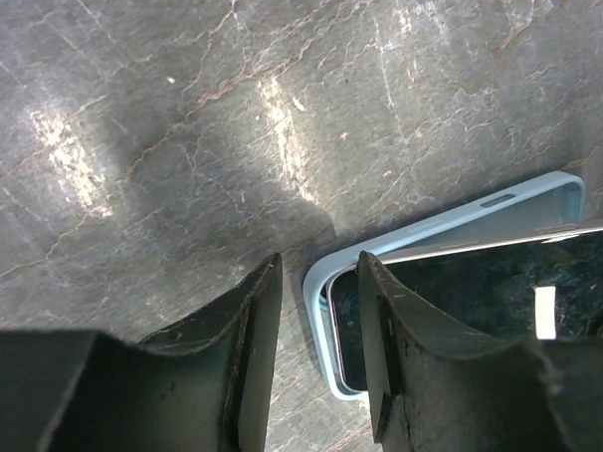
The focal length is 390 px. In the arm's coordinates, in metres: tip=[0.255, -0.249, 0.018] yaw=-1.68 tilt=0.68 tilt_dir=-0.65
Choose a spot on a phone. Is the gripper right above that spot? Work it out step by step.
Phone: pixel (558, 282)
Going straight down, the gripper lands at: (309, 252)
Offset right in the picture ≈ 0.099 m
Offset up in the picture ≈ -0.015 m
Picture right, in the arm's axes = (cos(yaw), sin(yaw)) = (cos(-1.68), sin(-1.68)) = (-0.109, -0.994)
Picture up, in the arm's axes = (-sin(yaw), cos(yaw)) = (0.994, -0.109)
Move = offset right × picture right + offset up × picture up = 0.099 × (-0.109, -0.994) + (-0.015) × (0.994, -0.109) = (-0.026, -0.097) m
Goal = tip + move = (0.255, -0.249) + (-0.026, -0.097) = (0.229, -0.346) m
Distance to move = √((-0.026)² + (-0.097)²) = 0.100 m
Lined up (within 0.02 m)? 0.100 ≥ 0.02, so no
